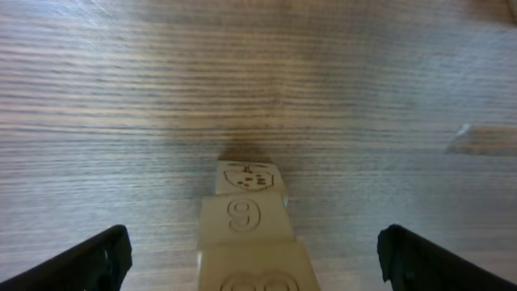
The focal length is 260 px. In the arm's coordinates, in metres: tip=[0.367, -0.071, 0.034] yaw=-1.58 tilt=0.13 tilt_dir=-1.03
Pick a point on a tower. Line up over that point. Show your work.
Tower: pixel (246, 220)
Spot straight below the gripper: (247, 177)
Gap right in the image ≈ -0.004 m
Gap up in the image ≈ 0.010 m (measured in the arm's xy plane; from this camera angle, the point appears below the landing spot)
Image right, in the arm's axes = (cos(yaw), sin(yaw)) = (cos(-1.58), sin(-1.58)) = (-0.009, -1.000)
Image up, in the arm's axes = (-sin(yaw), cos(yaw)) = (1.000, -0.009)
Move = gap right · image right + gap up · image up = -0.004 · (-0.009, -1.000) + 0.010 · (1.000, -0.009) = (0.010, 0.004) m
Target = tip + move = (0.367, -0.071) + (0.010, 0.004) = (0.377, -0.067) m
Distance to move = √(0.010² + 0.004²) = 0.011 m
Already lined up (within 0.02 m)? 0.011 < 0.02, so yes
